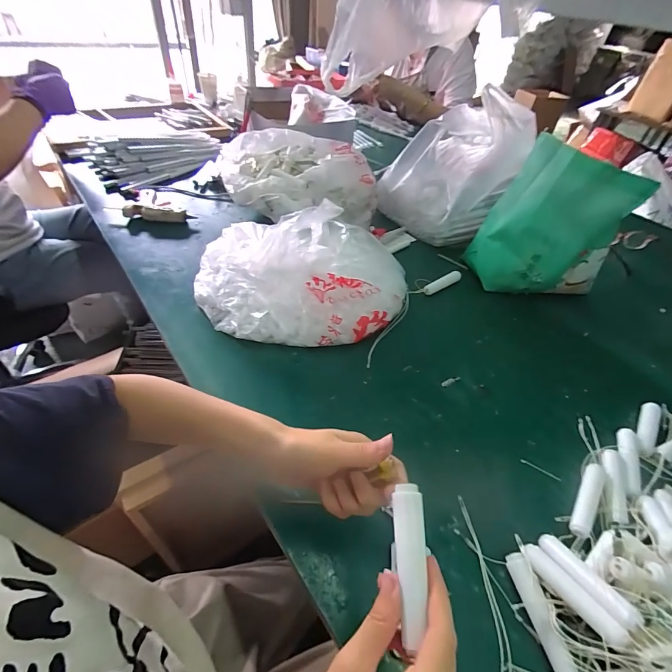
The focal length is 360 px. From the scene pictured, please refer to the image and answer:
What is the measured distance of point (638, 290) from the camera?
0.723 m

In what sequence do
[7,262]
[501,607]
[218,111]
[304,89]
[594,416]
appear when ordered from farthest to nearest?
[218,111]
[304,89]
[7,262]
[594,416]
[501,607]

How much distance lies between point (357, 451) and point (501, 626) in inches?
8.10

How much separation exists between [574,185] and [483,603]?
53.2cm

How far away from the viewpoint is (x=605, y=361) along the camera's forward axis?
0.570 m

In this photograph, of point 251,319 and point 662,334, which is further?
point 662,334

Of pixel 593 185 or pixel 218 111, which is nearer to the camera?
pixel 593 185

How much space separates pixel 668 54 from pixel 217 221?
2.382 meters

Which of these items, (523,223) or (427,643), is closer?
(427,643)

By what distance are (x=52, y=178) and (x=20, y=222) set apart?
109.4 cm

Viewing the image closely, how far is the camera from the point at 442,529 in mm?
365

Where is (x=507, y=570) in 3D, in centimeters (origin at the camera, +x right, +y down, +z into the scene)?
(16.1, 22.0, 34.1)

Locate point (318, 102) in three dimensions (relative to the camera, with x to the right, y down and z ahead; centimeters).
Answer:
(-5.1, -68.6, 106.4)

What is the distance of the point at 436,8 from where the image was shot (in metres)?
0.478

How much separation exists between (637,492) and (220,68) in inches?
84.99

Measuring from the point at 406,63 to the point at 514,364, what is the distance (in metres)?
1.372

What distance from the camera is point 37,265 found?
3.053 ft

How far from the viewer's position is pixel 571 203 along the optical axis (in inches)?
20.89

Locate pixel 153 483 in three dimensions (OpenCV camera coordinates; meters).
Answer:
(-0.339, 0.272, 0.670)

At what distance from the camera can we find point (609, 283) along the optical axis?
2.364ft

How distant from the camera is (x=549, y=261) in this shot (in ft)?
1.974

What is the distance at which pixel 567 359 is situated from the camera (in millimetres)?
565

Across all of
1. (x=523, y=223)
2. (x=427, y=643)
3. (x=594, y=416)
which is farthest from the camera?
(x=523, y=223)
